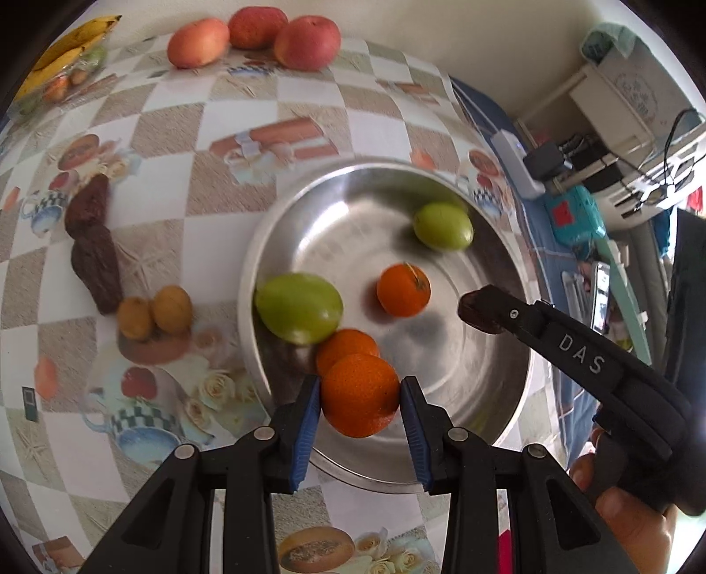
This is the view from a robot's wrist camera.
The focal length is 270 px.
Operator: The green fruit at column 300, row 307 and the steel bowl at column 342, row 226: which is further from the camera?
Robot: The steel bowl.
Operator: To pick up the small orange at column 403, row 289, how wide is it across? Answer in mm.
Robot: Around 34 millimetres.
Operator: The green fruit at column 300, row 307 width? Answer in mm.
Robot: Around 41 millimetres.
